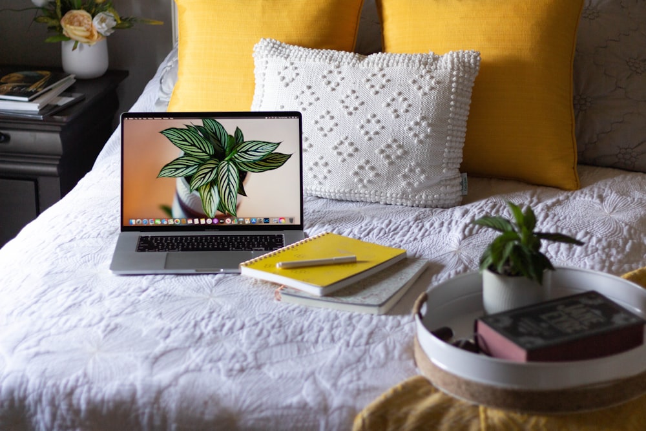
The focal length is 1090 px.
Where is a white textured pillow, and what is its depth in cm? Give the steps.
Pixel: (373, 120)
Opposite edges: (255, 77), (460, 151)
Apparent size = √((460 - 255)² + (151 - 77)²) = 218 px
True size ≈ 45.3 cm
Distance from the camera = focal length × true size / apparent size = 1090 × 45.3 / 218 = 226.5 cm
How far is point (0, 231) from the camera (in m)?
2.87
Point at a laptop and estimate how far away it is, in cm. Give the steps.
Pixel: (207, 190)
Opposite edges: (121, 221), (300, 156)
Apparent size = √((300 - 121)² + (221 - 156)²) = 190 px
True size ≈ 37.2 cm
Distance from the camera = focal length × true size / apparent size = 1090 × 37.2 / 190 = 213.4 cm
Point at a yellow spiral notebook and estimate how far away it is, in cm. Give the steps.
Pixel: (322, 272)
Opposite edges: (241, 272), (405, 254)
Apparent size = √((405 - 241)² + (272 - 254)²) = 165 px
True size ≈ 29.5 cm
Distance from the camera = focal length × true size / apparent size = 1090 × 29.5 / 165 = 194.9 cm
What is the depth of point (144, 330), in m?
1.77
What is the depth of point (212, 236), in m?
2.12
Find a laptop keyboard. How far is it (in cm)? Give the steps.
Pixel: (209, 243)
Opposite edges: (137, 244), (283, 241)
Apparent size = √((283 - 137)² + (244 - 241)²) = 146 px
True size ≈ 28.0 cm
Distance from the camera = focal length × true size / apparent size = 1090 × 28.0 / 146 = 209.0 cm
